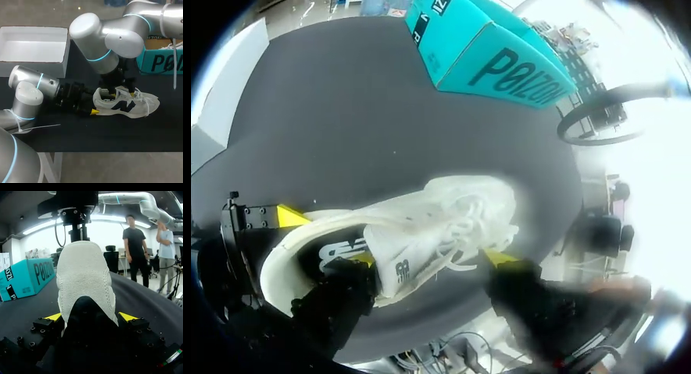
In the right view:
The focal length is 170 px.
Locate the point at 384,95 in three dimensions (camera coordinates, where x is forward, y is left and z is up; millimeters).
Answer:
(208, 76, 139)

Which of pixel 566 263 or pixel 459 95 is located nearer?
pixel 459 95

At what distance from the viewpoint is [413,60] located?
23.7 cm

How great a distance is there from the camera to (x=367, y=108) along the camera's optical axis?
0.643 ft

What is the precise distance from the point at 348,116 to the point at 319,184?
0.097 m

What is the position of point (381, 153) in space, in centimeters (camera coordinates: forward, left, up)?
(19.9, 6.9, 4.6)

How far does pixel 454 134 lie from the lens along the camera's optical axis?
0.247 meters

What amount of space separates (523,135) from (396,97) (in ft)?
0.934

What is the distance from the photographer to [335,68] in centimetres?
17.7

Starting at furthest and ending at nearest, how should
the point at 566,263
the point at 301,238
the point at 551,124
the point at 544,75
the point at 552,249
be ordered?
the point at 566,263 → the point at 551,124 → the point at 552,249 → the point at 544,75 → the point at 301,238

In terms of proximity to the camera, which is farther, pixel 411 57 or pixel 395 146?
pixel 411 57

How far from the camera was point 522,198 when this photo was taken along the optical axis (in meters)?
0.297

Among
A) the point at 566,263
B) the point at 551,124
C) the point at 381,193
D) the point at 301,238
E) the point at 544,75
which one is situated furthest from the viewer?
the point at 566,263

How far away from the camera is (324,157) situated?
167mm

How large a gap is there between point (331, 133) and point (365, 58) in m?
0.157

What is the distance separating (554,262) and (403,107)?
2.416 m

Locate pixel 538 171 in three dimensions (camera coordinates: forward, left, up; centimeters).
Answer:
(33.6, -24.3, 4.3)

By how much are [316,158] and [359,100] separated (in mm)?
100

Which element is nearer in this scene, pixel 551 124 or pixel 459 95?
pixel 459 95

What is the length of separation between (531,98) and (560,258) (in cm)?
238.1

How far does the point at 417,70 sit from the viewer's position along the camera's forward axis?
0.777 feet

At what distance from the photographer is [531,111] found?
36.9cm

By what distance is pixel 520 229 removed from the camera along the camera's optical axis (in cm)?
28.5
